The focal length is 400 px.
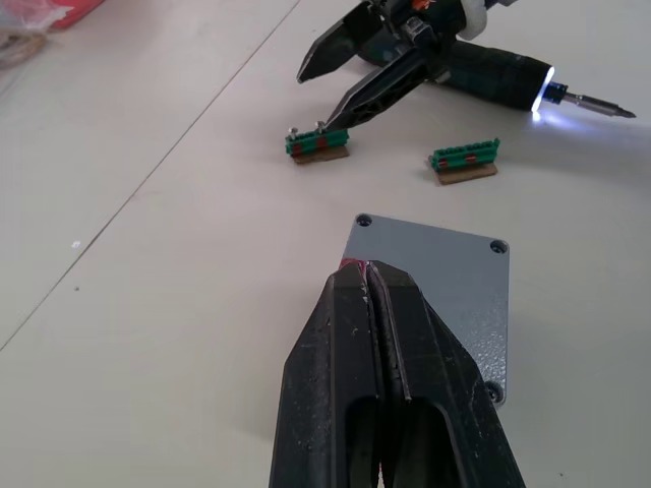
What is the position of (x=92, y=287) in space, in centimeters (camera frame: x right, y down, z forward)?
(-14.0, 2.6, 23.8)

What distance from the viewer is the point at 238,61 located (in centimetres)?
38.9

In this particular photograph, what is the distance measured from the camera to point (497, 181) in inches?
10.96

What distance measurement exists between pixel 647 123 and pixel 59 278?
1.434 feet

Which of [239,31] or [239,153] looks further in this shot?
[239,31]

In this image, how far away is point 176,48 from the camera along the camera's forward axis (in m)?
0.409

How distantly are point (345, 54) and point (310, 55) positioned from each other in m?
0.027

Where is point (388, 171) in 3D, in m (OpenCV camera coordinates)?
(0.045, -0.052, 0.288)

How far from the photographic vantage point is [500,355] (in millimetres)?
147

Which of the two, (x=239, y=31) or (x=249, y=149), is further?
(x=239, y=31)

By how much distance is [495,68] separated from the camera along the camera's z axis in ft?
1.009

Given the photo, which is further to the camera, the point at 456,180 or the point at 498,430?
the point at 456,180

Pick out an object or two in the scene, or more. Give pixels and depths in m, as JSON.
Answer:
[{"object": "lid", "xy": [432, 280], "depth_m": 0.167}]

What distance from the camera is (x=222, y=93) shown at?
357mm

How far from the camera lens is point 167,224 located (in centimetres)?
26.6

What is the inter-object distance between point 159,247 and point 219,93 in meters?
0.173

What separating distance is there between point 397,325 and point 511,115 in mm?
310

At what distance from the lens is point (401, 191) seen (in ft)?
0.905
